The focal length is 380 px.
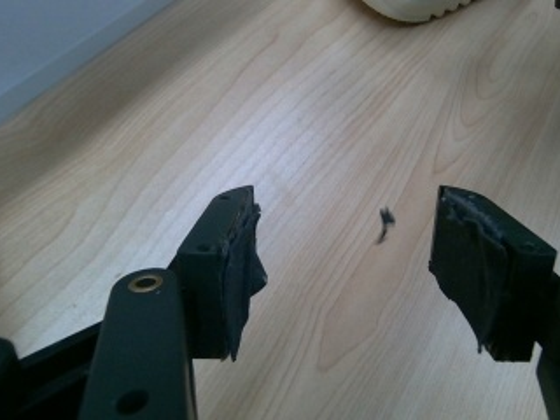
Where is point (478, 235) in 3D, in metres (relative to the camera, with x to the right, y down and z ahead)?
(0.044, 0.006, 0.081)

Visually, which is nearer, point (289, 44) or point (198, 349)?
point (198, 349)

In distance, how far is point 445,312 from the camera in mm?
183

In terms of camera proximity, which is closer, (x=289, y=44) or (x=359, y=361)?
(x=359, y=361)

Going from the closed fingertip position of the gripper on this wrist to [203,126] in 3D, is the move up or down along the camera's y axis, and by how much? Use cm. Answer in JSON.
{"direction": "up", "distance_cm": 4.6}

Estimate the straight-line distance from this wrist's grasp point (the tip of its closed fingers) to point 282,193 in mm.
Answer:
88

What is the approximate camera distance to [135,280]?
0.239 feet

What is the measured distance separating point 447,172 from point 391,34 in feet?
0.36

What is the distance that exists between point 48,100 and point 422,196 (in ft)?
0.66

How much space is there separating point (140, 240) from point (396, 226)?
12.6 centimetres

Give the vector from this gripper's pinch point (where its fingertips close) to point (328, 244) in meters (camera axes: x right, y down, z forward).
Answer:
(0.006, 0.015, 0.078)

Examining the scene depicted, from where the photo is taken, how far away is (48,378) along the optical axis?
0.07 m

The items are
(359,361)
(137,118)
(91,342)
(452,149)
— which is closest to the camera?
(91,342)

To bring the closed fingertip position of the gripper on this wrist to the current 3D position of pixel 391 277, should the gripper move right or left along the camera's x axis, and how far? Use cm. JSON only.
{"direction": "right", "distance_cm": 3.7}

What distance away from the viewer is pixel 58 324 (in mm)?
158

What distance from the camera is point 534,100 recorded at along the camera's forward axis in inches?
10.00

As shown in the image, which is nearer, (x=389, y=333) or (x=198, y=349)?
(x=198, y=349)

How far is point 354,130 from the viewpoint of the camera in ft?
0.72

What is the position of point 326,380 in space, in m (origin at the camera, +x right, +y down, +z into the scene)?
(0.020, 0.074, 0.163)

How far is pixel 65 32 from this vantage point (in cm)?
20.6

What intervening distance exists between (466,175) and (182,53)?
181 mm

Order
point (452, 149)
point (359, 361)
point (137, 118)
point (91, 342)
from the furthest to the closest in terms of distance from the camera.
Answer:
point (452, 149) > point (137, 118) > point (359, 361) > point (91, 342)

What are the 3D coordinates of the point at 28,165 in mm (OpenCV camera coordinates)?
(-115, -21, 183)

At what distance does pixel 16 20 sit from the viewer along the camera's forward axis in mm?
207

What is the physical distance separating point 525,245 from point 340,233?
0.12m

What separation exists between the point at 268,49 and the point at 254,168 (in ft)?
0.28

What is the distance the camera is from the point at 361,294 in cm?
18.1
